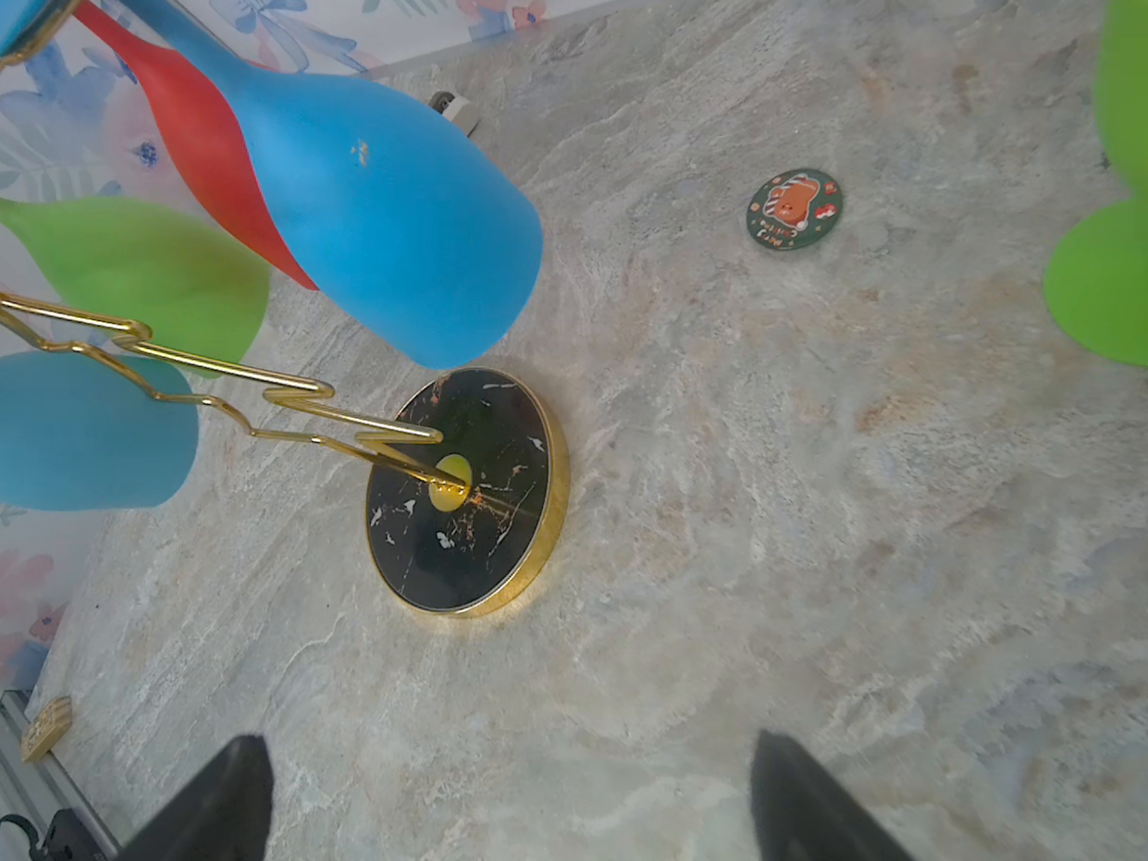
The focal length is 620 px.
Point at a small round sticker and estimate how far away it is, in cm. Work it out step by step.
Location: (794, 209)
Edge pixels: (794, 169), (794, 249)
Size in the image = 249 - 169 = 80 px
Physical size ≈ 4.7 cm
Distance = focal length × physical size / size in the image = 620 × 4.7 / 80 = 36.4 cm
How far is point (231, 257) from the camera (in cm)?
36.7
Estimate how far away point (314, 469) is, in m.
0.518
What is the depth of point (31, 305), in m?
0.206
